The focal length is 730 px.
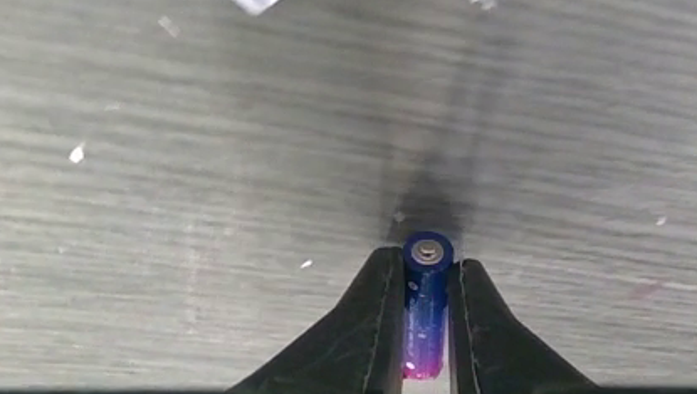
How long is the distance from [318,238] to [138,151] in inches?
1.53

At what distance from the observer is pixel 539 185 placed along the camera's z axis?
0.143m

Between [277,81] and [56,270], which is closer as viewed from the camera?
[277,81]

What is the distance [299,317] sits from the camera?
16.9cm

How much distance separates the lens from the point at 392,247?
0.485 feet

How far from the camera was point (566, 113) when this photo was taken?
13.1 cm

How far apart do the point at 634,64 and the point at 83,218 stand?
108 mm

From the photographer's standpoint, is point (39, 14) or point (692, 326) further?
point (692, 326)

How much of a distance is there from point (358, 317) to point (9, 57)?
0.071 metres

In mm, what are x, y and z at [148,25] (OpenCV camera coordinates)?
(-31, -27, 120)

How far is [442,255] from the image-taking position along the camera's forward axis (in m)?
0.141

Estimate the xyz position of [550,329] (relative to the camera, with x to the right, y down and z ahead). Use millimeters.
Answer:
(50, 33, 174)

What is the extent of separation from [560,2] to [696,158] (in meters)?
0.048

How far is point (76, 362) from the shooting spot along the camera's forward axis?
7.05 inches

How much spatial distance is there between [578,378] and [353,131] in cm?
6.5

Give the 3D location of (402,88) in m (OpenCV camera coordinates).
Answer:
(0.010, -0.019, 0.127)

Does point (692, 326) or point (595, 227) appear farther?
point (692, 326)

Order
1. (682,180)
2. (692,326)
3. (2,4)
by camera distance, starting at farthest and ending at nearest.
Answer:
(692,326) → (682,180) → (2,4)

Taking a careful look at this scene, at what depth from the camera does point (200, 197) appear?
0.144 metres

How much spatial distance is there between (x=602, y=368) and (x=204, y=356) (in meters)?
0.101

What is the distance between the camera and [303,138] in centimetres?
13.5

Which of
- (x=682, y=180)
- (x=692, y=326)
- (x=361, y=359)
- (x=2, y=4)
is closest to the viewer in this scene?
(x=361, y=359)

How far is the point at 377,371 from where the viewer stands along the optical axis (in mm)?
87
